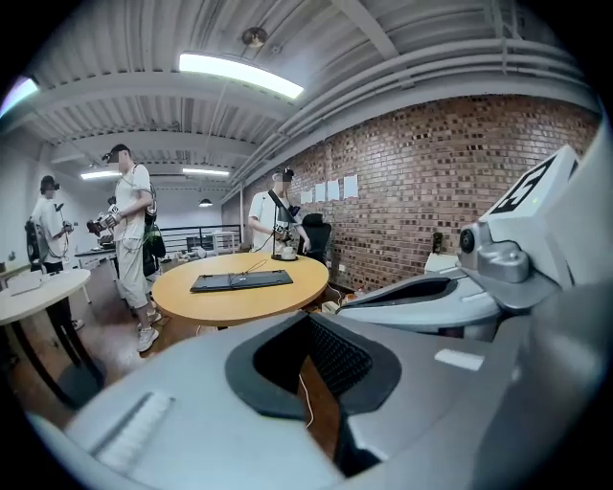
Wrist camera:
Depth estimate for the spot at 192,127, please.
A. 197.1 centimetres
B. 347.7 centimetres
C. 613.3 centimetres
A. 197.1 centimetres
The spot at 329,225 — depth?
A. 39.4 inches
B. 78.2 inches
B. 78.2 inches
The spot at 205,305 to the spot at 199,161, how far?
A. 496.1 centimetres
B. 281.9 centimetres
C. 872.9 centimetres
A. 496.1 centimetres
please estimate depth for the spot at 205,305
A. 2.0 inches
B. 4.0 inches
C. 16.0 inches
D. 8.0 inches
C. 16.0 inches
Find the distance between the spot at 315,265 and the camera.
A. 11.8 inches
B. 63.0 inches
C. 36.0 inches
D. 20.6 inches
C. 36.0 inches
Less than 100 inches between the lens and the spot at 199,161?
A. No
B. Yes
A. No
